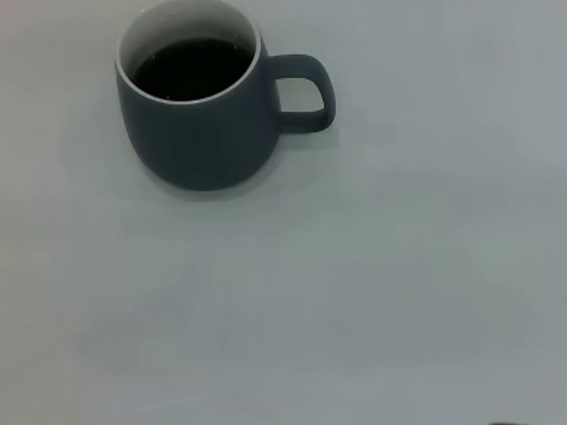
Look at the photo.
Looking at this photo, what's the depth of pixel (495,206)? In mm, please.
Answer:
Around 494 millimeters
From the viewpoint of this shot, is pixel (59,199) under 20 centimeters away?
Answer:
No
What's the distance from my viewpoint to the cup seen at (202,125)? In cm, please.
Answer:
Around 46.3 centimeters
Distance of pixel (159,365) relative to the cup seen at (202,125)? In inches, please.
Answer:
Around 4.9 inches
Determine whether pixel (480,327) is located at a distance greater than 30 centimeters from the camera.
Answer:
Yes
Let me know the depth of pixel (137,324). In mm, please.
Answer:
Around 462 millimeters
